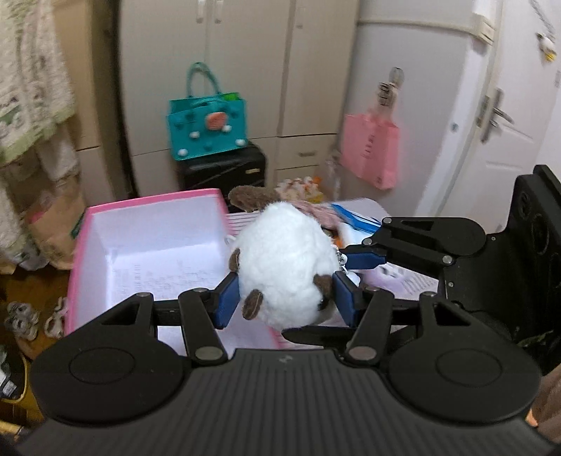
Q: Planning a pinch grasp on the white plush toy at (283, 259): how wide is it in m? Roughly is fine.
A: About 0.06 meters
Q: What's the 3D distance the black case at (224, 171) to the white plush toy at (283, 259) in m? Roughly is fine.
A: About 0.89 meters
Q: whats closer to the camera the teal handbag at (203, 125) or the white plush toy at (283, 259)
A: The white plush toy
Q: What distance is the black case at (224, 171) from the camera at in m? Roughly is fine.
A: About 0.98 meters
